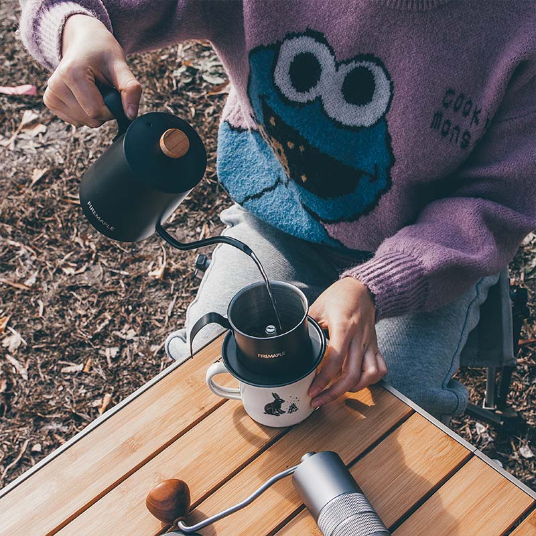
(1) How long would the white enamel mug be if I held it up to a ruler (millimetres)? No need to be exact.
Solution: Taking its longest dimension, the white enamel mug measures about 110 millimetres.
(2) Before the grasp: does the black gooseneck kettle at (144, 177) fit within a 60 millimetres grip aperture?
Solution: No
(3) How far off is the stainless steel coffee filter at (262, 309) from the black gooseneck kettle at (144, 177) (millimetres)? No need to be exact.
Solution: Measured point to point, the black gooseneck kettle at (144, 177) and the stainless steel coffee filter at (262, 309) are 177 millimetres apart.
